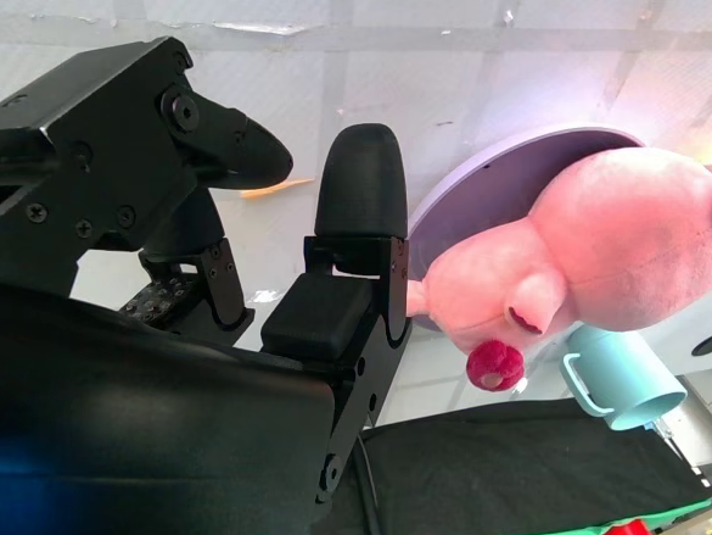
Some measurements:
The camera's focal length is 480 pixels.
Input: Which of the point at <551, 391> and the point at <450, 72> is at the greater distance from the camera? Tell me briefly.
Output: The point at <551, 391>, by depth.
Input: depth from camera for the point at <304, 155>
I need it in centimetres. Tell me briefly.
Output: 26.7 cm or so.
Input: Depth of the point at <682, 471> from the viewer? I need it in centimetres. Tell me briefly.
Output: It's 97.5 cm away.
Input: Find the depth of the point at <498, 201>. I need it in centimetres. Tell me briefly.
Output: It's about 32.5 cm away.
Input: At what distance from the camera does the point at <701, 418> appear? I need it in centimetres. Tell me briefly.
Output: Roughly 172.2 cm from the viewpoint.
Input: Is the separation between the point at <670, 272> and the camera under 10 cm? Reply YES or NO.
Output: NO
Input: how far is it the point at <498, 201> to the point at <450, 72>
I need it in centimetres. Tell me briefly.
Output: Straight line: 10.2 cm.
